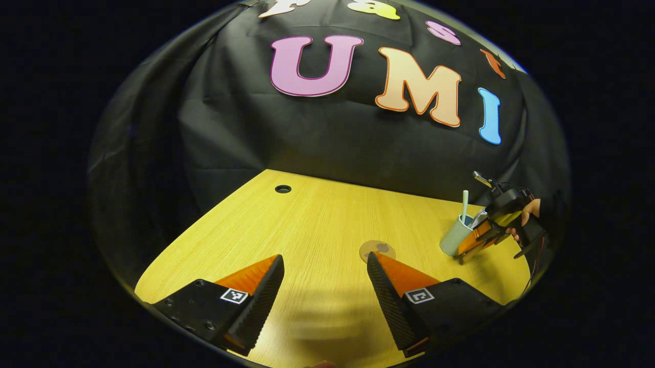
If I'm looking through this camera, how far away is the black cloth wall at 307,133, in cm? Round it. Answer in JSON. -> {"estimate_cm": 52}
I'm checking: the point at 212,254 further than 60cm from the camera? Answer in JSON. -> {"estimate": false}
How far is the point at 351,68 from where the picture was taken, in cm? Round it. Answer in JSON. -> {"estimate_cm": 38}
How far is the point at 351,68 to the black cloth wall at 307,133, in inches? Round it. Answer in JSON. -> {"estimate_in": 12}
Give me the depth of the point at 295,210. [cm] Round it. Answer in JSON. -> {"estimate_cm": 42}
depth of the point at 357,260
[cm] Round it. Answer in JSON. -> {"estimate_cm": 29}
